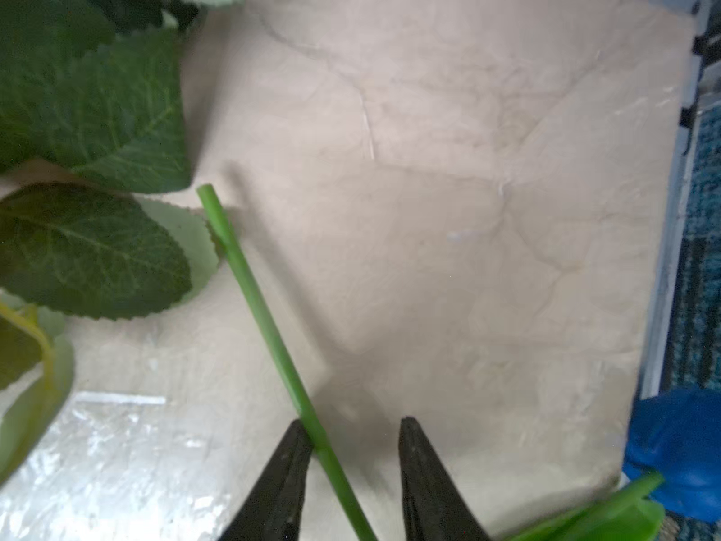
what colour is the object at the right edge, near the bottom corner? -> bright blue
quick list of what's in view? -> leaves, green stems, dark gripper fingers, a blue object, dark blue textured material
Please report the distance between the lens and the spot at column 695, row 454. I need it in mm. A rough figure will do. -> Approximately 101 mm.
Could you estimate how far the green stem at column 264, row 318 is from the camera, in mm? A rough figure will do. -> Approximately 89 mm.
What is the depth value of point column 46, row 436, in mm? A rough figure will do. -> Approximately 88 mm.
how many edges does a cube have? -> 12
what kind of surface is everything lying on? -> A shiny beige surface with a marble-like veined pattern.
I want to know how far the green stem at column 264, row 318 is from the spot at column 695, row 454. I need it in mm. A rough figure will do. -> Approximately 144 mm.
